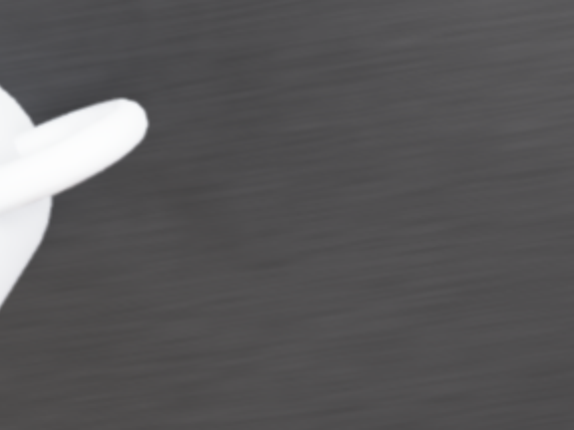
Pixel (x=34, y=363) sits 299 mm from the camera.
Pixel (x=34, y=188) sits 209 mm from the camera.
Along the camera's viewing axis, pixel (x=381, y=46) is 279 mm out.
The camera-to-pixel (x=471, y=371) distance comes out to 306 mm.
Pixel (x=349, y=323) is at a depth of 300 mm.
